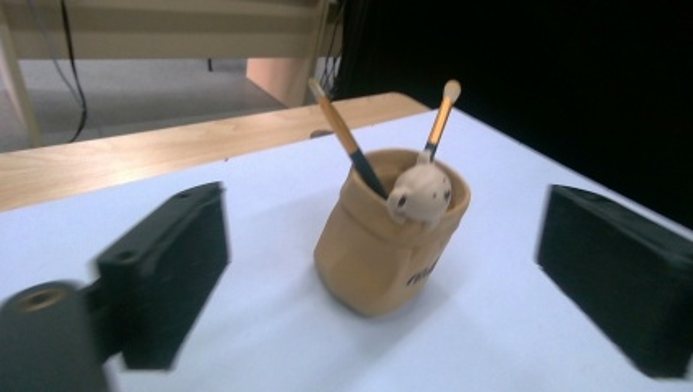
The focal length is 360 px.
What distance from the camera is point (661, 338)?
0.06m

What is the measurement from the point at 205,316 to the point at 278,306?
40mm

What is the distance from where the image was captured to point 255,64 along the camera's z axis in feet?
7.08

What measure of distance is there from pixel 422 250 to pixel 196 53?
149.0cm

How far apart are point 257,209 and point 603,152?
1.06 metres

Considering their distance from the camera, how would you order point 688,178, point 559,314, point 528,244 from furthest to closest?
point 688,178 > point 528,244 > point 559,314

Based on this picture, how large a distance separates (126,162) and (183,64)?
7.226ft

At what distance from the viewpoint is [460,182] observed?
218 millimetres

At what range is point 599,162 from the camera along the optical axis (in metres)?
0.98

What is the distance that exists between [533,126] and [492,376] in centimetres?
105.9

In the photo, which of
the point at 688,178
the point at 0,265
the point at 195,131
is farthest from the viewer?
the point at 688,178

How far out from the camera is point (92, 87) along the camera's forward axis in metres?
1.73

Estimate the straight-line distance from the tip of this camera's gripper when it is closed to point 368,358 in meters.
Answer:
0.12

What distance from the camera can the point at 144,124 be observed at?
1578 millimetres

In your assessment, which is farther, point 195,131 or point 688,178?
point 688,178

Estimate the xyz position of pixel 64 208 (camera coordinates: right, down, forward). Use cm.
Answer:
(-17.9, 0.8, 22.4)

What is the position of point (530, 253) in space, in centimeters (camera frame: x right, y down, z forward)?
(15.9, 5.0, 30.7)

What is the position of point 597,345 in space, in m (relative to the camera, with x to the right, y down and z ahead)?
(0.172, 0.102, 0.241)

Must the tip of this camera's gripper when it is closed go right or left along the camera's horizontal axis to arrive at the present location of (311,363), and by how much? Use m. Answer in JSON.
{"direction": "left", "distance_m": 0.028}

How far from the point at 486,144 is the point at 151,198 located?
40.3 centimetres

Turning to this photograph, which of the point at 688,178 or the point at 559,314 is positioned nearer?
the point at 559,314

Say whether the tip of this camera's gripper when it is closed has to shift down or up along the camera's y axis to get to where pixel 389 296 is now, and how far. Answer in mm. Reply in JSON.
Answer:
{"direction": "down", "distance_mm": 55}

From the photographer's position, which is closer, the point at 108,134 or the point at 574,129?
the point at 574,129

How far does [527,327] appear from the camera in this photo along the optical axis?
0.24m

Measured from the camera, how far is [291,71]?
1.92 m

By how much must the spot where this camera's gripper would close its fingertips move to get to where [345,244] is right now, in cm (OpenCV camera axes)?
(-1.0, 2.5, 8.6)

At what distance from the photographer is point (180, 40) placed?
132.8 centimetres
